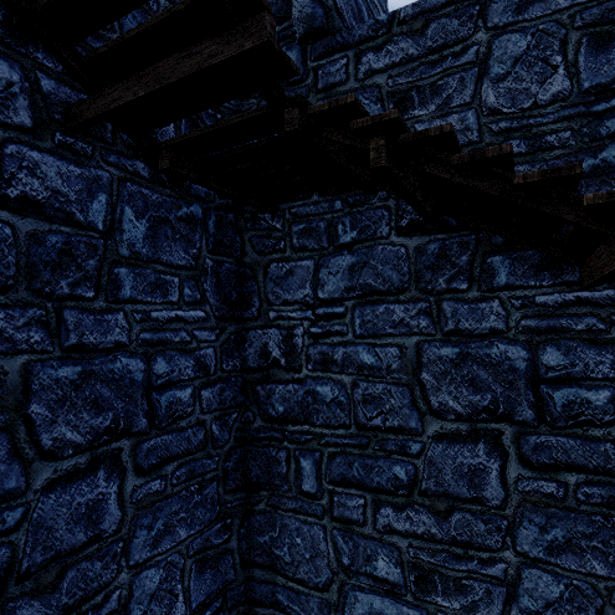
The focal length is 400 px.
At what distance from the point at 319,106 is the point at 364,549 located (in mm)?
4456

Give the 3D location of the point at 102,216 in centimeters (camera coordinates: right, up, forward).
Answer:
(-187, 83, 372)

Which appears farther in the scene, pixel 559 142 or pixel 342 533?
pixel 342 533

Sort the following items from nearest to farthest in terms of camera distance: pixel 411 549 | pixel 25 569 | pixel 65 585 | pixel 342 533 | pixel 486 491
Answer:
pixel 25 569, pixel 65 585, pixel 486 491, pixel 411 549, pixel 342 533

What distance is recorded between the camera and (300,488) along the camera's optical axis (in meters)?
4.83

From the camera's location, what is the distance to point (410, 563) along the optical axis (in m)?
4.14

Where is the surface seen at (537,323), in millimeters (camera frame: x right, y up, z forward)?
(2147, -151, 3627)

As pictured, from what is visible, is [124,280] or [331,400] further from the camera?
[331,400]

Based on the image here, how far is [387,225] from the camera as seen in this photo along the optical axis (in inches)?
172

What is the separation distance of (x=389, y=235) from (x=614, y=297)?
214 centimetres

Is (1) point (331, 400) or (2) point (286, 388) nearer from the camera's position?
(1) point (331, 400)

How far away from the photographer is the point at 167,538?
4.14 meters

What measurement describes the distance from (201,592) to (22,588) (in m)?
2.08

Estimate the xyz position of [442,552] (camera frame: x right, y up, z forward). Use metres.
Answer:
(1.38, -2.49, 3.99)

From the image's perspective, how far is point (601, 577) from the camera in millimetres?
3334

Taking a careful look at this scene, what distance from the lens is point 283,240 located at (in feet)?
16.5

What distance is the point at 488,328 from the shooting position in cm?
383

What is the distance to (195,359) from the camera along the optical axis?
15.2 feet

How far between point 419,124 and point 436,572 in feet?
15.3

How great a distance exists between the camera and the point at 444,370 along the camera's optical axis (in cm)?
403

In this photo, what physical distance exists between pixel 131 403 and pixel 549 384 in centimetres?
393

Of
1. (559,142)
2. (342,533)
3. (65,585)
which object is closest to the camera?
(65,585)

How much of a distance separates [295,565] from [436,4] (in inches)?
258
